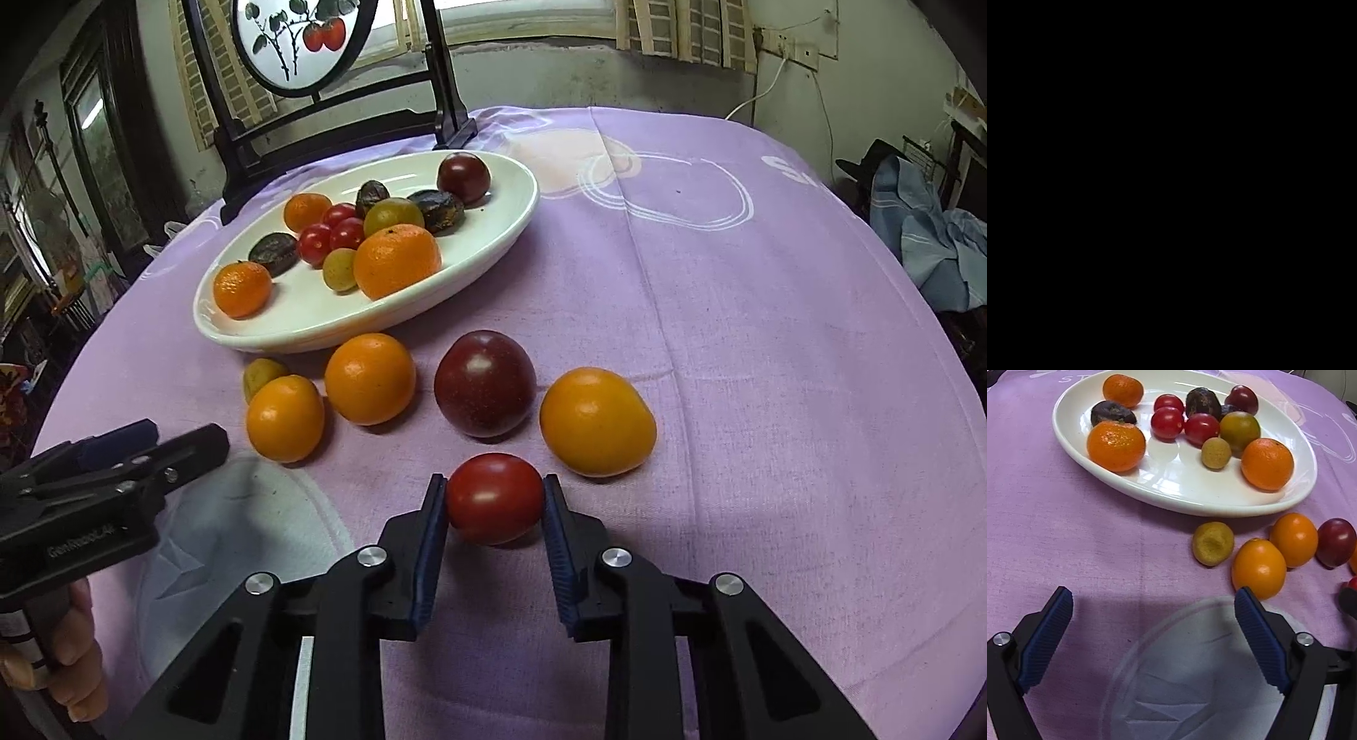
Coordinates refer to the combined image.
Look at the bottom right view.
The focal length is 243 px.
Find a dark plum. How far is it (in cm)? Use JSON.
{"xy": [1337, 542], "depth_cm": 14.4}
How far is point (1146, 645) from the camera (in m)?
0.12
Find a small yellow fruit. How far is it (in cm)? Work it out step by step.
Location: (1213, 542)
Edges: (1213, 521), (1213, 567)
Size in the image = 567 - 521 = 46 px
Real size ~ 2.7 cm
Depth = focal length * real size / size in the image = 243 * 2.7 / 46 = 14.3 cm
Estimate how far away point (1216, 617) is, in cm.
13.3
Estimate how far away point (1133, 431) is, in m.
0.16
